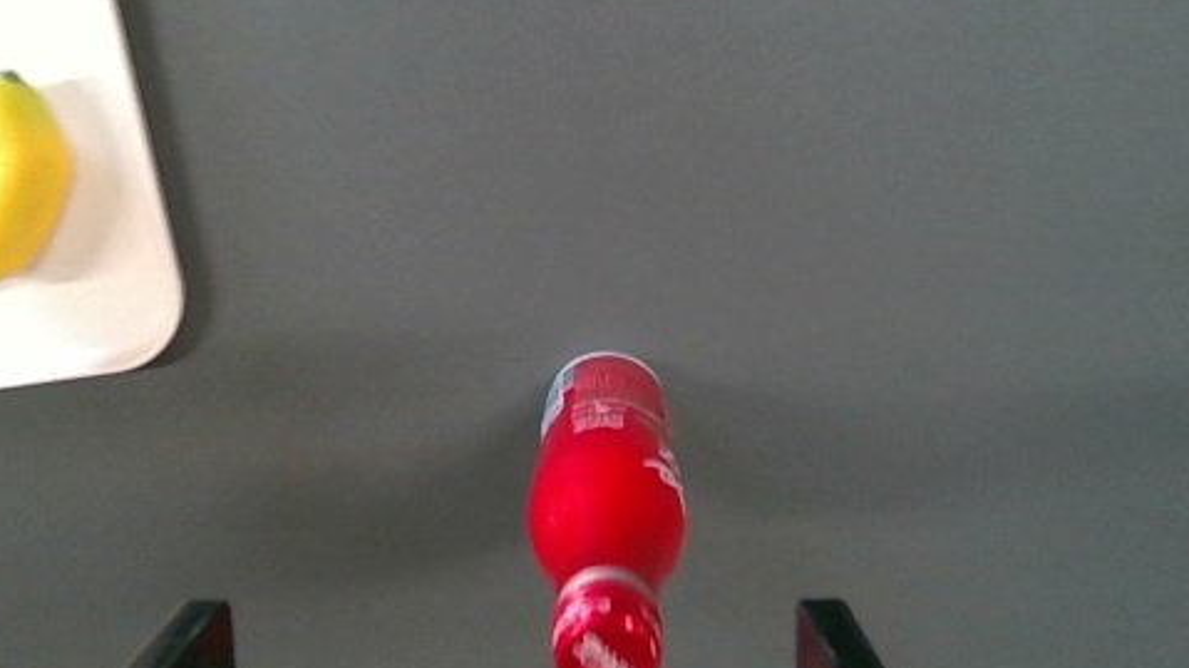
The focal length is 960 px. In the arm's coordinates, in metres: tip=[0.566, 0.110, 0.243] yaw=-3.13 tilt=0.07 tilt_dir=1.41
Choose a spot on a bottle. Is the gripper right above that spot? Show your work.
Bottle: pixel (606, 512)
Where the gripper would land: (550, 301)
Gap right in the image ≈ 0.020 m
Gap up in the image ≈ -0.028 m
Image right, in the arm's axes = (cos(yaw), sin(yaw)) = (cos(-3.13), sin(-3.13)) = (-1.000, -0.012)
Image up, in the arm's axes = (-sin(yaw), cos(yaw)) = (0.012, -1.000)
Move = gap right × image right + gap up × image up = 0.020 × (-1.000, -0.012) + (-0.028) × (0.012, -1.000) = (-0.020, 0.028) m
Goal = tip + move = (0.566, 0.110) + (-0.020, 0.028) = (0.546, 0.138) m
Length of the move = √((-0.020)² + 0.028²) = 0.034 m
Lined up (within 0.02 m)? 0.034 ≥ 0.02, so no
